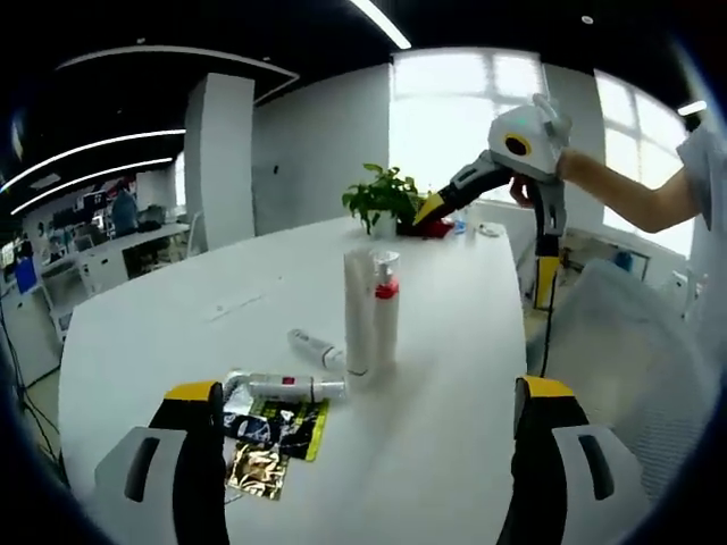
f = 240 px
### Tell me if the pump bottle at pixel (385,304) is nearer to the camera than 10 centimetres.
Nope.

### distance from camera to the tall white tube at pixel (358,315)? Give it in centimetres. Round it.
Looks like 25 centimetres.

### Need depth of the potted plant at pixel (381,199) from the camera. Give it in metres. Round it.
Depth: 1.01 metres.

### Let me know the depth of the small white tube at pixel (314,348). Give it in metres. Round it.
Close to 0.34 metres.

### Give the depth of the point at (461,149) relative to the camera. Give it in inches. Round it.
83 inches.

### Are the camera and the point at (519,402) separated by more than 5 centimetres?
Yep.

